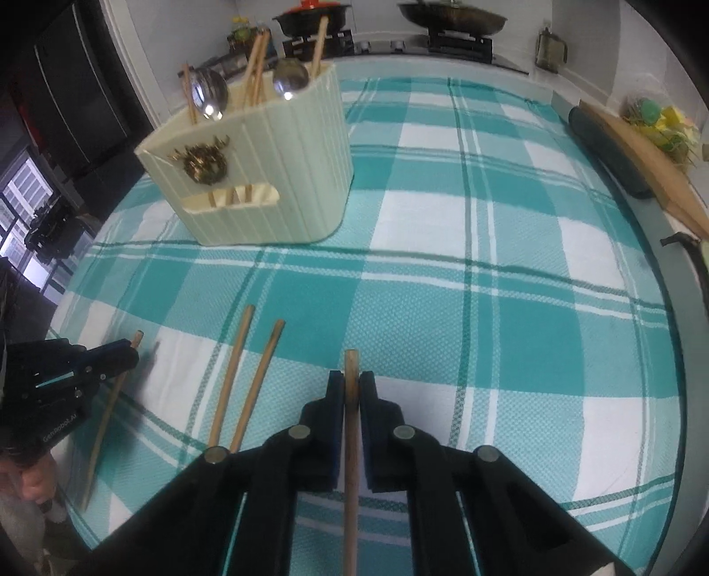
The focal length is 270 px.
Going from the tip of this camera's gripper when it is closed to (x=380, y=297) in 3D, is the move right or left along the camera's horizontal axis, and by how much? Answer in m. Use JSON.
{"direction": "right", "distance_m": 0.021}

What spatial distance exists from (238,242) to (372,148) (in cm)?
19.5

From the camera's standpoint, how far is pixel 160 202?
31.9 centimetres

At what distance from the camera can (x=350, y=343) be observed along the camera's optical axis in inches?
6.96

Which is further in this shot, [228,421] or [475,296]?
[475,296]

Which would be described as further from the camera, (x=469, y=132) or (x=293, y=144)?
(x=469, y=132)

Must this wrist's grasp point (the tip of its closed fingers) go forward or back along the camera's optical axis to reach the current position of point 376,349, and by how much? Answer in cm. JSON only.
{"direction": "forward", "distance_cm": 4.3}

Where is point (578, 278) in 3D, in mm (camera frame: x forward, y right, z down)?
(172, 197, -24)

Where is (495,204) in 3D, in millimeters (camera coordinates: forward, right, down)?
(221, 140, -98)

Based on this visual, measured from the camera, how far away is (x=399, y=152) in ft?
0.92

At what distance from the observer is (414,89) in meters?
0.40

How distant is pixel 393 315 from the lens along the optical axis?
7.17 inches

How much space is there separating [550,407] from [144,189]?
634 mm

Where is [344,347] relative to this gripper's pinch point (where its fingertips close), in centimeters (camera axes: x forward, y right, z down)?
(4.7, -0.5, -1.0)

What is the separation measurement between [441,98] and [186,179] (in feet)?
1.50

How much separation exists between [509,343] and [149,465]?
0.29 m

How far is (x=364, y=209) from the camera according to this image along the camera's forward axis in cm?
23.7

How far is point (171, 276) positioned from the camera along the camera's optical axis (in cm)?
23.4

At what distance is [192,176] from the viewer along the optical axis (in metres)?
0.16

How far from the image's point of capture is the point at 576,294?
16.6cm

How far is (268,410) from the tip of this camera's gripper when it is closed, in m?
0.07

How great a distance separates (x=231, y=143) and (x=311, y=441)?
0.17 meters

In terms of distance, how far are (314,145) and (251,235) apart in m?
0.10

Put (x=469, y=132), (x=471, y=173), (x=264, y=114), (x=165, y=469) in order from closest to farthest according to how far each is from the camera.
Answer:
(x=264, y=114) < (x=165, y=469) < (x=471, y=173) < (x=469, y=132)

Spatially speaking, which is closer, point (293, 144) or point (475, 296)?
point (293, 144)

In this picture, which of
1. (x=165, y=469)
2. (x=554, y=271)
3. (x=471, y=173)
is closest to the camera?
(x=165, y=469)

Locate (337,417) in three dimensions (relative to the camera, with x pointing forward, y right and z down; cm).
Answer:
(7.8, -0.4, 3.4)
